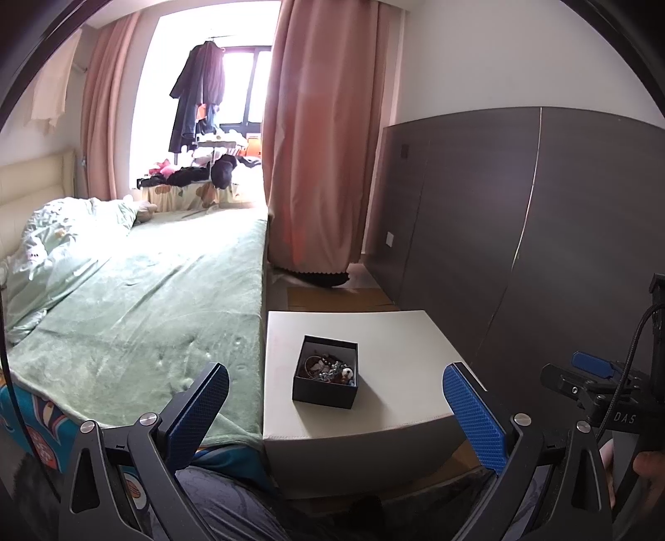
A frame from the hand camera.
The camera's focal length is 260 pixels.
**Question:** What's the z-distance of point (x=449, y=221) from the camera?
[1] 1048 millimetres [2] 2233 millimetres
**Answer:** 1

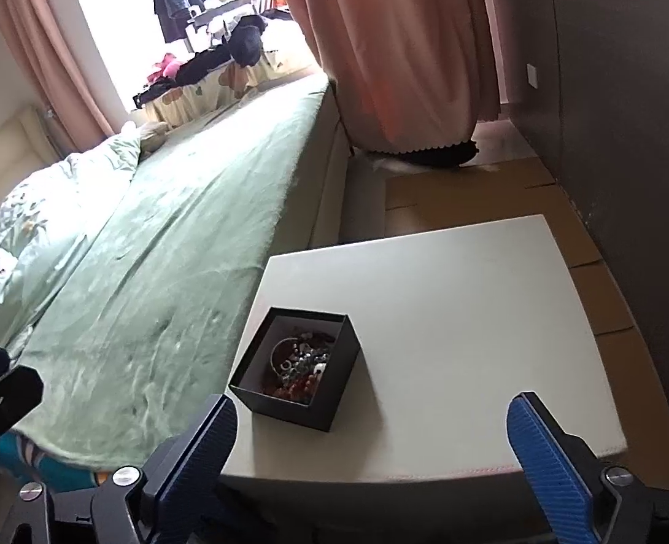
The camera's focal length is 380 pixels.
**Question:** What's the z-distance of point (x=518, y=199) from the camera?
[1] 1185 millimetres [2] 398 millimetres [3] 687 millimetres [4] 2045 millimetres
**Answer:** 1

